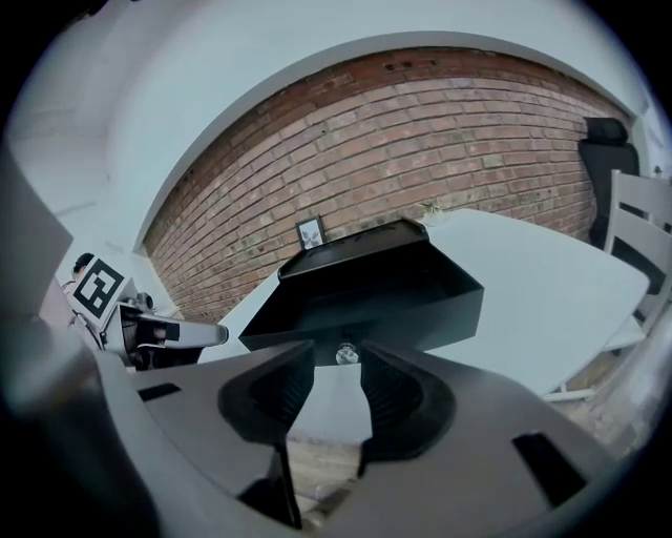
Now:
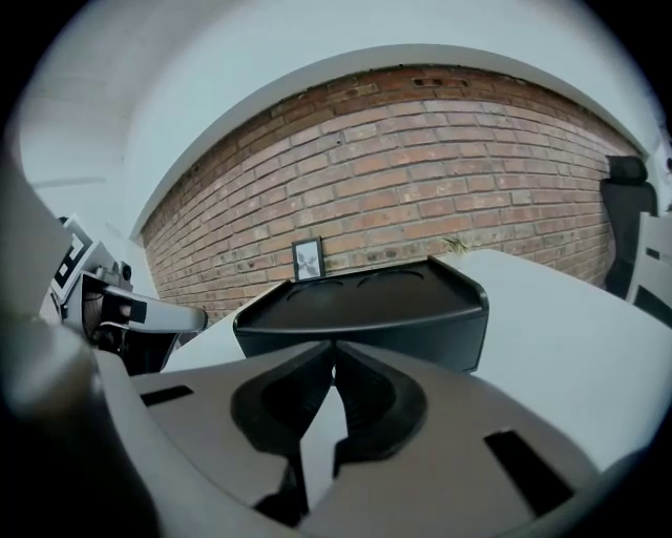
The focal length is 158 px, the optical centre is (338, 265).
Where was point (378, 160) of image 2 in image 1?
[360, 143]
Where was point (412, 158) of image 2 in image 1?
[389, 138]
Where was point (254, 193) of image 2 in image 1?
[254, 186]
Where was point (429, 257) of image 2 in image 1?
[402, 217]
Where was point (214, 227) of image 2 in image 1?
[220, 222]
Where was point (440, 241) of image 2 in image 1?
[419, 205]
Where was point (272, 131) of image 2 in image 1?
[261, 128]
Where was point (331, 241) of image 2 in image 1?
[328, 217]
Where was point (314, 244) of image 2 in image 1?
[314, 222]
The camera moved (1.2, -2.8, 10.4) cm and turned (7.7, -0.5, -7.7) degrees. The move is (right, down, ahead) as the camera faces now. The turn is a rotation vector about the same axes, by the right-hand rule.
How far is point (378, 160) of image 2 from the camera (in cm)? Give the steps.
In image 1: (360, 143)
Lens distortion: too large to triangulate
Depth ≈ 43.3 cm
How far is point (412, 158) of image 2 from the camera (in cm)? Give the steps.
In image 1: (389, 138)
Lens distortion: too large to triangulate
Depth ≈ 40.7 cm
